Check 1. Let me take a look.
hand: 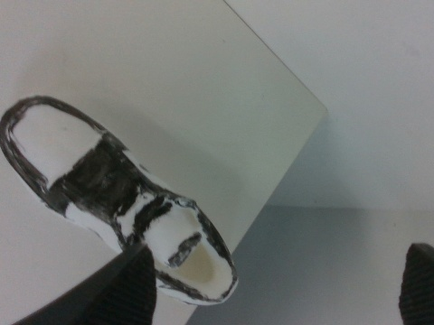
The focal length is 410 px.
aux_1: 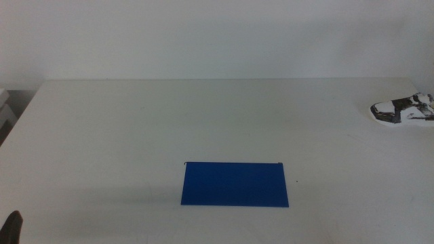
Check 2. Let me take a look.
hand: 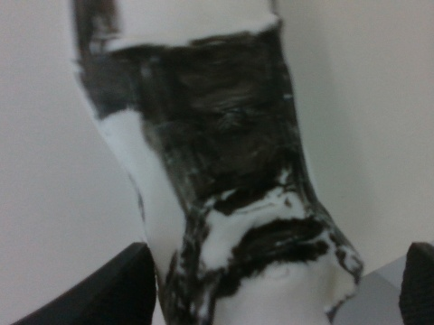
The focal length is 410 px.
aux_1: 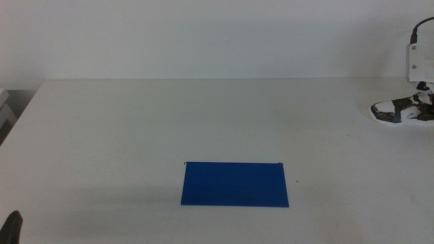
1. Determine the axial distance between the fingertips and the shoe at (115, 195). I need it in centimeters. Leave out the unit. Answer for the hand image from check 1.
10.4
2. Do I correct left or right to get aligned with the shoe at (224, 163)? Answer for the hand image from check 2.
left
